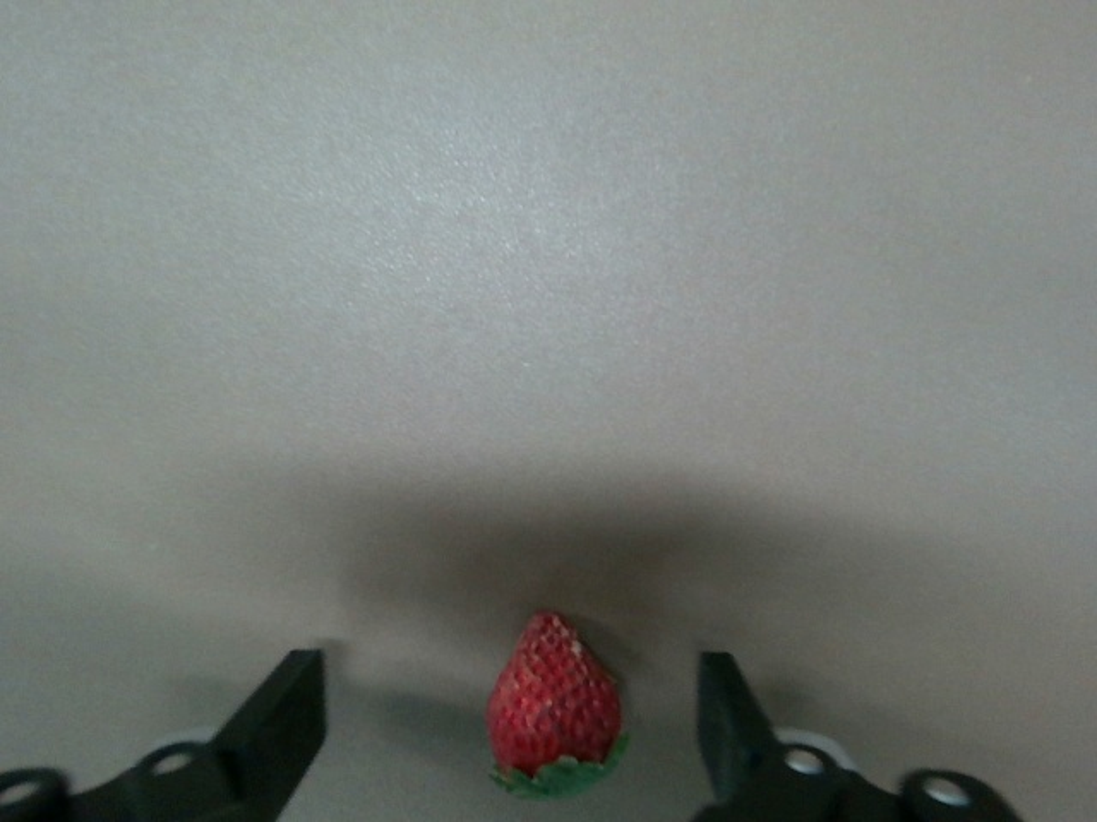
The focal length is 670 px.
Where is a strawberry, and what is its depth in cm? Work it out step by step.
Position in the image: (554, 706)
Edges: (487, 712), (618, 694)
Apparent span = √((618 - 487)² + (712 - 694)²) = 132 px
Real span ≈ 2.8 cm
Depth = focal length · real span / apparent span = 670 · 2.8 / 132 = 14.2 cm
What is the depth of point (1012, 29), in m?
0.14
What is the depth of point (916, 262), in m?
0.15
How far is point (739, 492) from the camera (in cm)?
15.1
